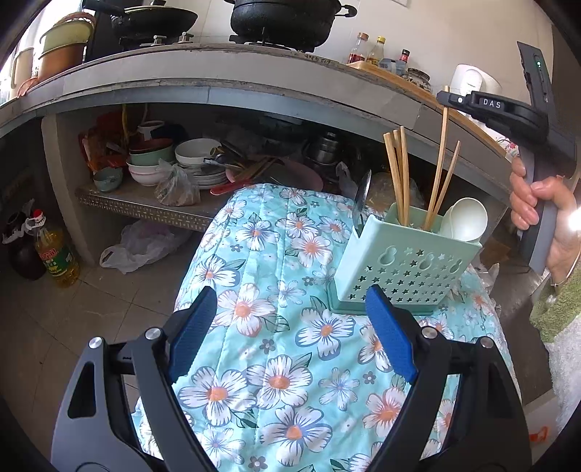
more distant: pixel [264, 119] or pixel [138, 220]: pixel [138, 220]
pixel [352, 240] range from camera: 26.1 centimetres
camera range to pixel [243, 213]: 39.0 centimetres
lens-to-pixel [368, 178] distance: 23.4 centimetres
straight-line distance pixel [352, 240] to pixel [235, 278]: 15.4 centimetres
